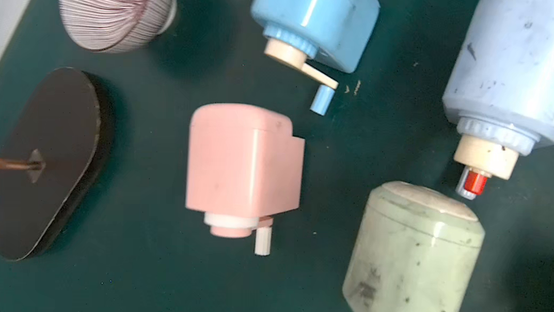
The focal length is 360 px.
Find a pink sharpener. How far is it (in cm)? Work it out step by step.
Location: (246, 153)
Edge pixels: (238, 237), (249, 105)
Size in pixels = sqrt((249 - 238)^2 + (237 - 105)^2) = 132 px
Real size ≈ 7.5 cm
Depth = focal length * real size / size in pixels = 360 * 7.5 / 132 = 20.5 cm
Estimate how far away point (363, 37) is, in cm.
24.6
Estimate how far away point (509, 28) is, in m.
0.149
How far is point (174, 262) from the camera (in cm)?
32.1
